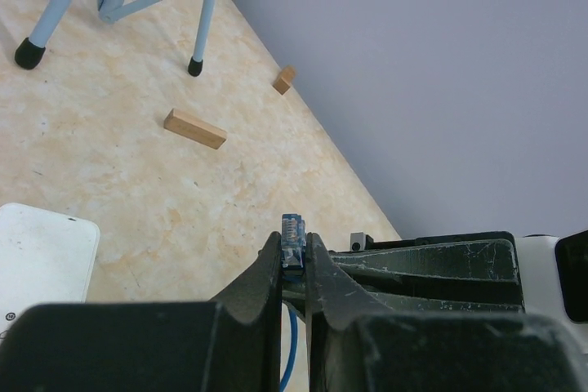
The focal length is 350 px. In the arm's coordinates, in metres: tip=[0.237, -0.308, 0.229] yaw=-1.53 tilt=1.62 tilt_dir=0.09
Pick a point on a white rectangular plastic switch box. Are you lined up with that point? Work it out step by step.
White rectangular plastic switch box: at (31, 269)
Going straight down, the gripper lands at: (115, 371)
Gap right in the image ≈ -0.083 m
Gap up in the image ≈ 0.043 m
Image right, in the arm's axes = (cos(yaw), sin(yaw)) = (cos(-1.53), sin(-1.53)) = (0.041, -0.999)
Image up, in the arm's axes = (-sin(yaw), cos(yaw)) = (0.999, 0.041)
Move = gap right × image right + gap up × image up = -0.083 × (0.041, -0.999) + 0.043 × (0.999, 0.041) = (0.040, 0.085) m
Target = tip + move = (0.237, -0.308) + (0.040, 0.085) = (0.277, -0.223) m
Length of the move = √(0.040² + 0.085²) = 0.094 m
Lined up (within 0.02 m)? 0.094 ≥ 0.02, so no
